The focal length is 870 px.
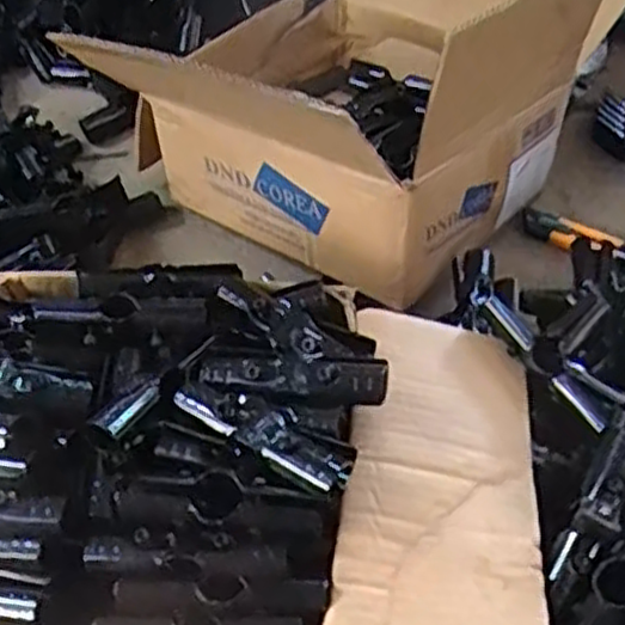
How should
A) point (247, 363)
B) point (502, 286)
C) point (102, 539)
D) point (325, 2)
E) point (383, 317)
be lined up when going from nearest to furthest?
point (102, 539)
point (247, 363)
point (383, 317)
point (502, 286)
point (325, 2)

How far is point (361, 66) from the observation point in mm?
1049

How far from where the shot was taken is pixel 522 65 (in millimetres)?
754

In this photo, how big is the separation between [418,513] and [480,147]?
33.9cm

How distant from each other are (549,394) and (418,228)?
186 millimetres

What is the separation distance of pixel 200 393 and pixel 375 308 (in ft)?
0.561

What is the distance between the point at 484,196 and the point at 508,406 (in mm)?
231

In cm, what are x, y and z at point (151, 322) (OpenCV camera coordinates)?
(-11.8, 0.7, 63.5)

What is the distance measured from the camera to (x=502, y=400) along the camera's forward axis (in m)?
0.659

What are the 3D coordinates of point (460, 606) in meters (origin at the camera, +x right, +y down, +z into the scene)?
(0.093, 0.185, 0.552)

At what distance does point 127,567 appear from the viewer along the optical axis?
548 millimetres

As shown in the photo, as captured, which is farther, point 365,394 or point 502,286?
point 502,286

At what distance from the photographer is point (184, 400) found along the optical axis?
589mm

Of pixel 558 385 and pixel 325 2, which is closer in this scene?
pixel 558 385

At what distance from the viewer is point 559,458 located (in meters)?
0.651

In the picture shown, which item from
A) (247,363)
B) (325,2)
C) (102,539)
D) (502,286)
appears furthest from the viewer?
(325,2)

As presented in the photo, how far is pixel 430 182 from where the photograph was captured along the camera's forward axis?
28.57 inches

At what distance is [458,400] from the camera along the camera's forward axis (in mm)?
656

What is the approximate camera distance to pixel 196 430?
592mm

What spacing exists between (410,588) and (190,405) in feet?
0.610

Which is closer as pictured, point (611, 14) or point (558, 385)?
point (558, 385)

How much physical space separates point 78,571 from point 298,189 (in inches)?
15.14

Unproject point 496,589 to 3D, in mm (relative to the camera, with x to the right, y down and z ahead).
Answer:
(117, 176, 559)
